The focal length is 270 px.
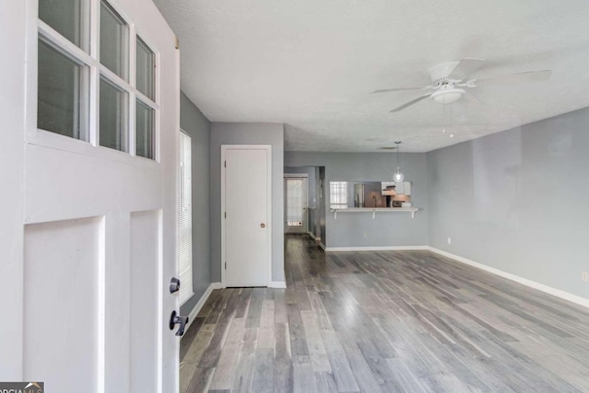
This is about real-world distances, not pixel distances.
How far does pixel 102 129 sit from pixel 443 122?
4.42m

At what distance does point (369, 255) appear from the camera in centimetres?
619

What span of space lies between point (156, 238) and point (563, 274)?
4.95 meters

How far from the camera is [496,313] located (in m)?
3.10

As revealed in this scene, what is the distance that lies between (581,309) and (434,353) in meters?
2.39

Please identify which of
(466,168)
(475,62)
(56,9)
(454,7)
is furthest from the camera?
(466,168)

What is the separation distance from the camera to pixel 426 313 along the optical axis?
3.10m

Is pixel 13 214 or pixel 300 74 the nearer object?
pixel 13 214

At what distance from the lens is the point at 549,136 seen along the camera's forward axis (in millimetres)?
3767

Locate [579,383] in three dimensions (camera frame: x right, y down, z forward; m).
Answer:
(2.09, 1.37, 1.96)

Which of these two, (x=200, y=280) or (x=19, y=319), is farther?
(x=200, y=280)

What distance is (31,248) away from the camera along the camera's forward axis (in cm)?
47

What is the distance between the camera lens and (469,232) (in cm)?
532

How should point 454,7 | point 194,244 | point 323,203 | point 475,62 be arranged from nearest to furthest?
point 454,7 < point 475,62 < point 194,244 < point 323,203

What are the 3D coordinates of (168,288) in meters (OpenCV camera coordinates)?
(-0.47, 0.34, 0.99)

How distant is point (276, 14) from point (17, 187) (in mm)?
1589

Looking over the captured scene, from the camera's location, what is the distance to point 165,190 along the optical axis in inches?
38.2

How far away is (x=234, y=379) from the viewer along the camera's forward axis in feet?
6.58

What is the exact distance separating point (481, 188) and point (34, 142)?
6027 mm

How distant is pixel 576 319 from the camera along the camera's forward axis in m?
2.95

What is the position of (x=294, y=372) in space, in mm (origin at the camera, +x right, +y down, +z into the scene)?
(0, 1376, 2088)

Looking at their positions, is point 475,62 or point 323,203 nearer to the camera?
point 475,62

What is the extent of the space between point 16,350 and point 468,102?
3.94m
